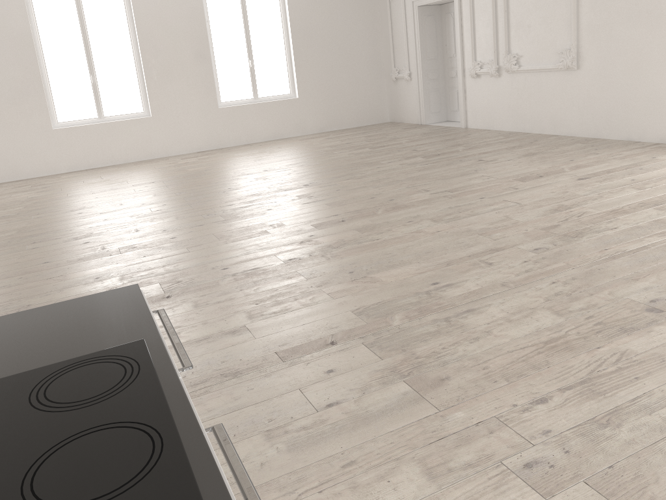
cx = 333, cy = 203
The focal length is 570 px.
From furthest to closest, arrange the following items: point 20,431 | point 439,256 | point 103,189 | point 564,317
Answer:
point 103,189
point 439,256
point 564,317
point 20,431

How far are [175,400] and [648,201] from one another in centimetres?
501

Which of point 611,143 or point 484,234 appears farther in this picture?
point 611,143

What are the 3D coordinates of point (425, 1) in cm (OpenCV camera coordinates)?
(183, -402, 1145)

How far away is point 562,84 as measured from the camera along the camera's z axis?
8.78 m

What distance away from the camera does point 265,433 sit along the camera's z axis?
2.35 m

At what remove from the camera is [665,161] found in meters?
6.47

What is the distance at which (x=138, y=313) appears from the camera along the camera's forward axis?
1.41 metres

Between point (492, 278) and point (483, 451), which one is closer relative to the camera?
point (483, 451)

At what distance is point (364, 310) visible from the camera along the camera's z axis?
3.41 metres

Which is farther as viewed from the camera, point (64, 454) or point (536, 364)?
point (536, 364)

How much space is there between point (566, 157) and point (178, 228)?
4782 mm

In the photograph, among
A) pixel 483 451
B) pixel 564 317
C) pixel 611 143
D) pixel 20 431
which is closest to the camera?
pixel 20 431

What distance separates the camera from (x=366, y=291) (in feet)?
12.1

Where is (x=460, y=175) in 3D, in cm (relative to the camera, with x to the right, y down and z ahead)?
(152, -34, 686)

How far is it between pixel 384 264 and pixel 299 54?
9.08 meters

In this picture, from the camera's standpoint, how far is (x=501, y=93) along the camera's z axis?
1001 cm

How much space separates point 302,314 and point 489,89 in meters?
7.92

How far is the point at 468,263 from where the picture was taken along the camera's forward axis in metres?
3.99

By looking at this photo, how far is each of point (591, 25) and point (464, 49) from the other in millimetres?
2849

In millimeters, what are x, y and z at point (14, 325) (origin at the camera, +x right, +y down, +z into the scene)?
(-784, 300, 1416)

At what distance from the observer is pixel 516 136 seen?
30.7 ft

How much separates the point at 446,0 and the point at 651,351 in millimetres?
9718
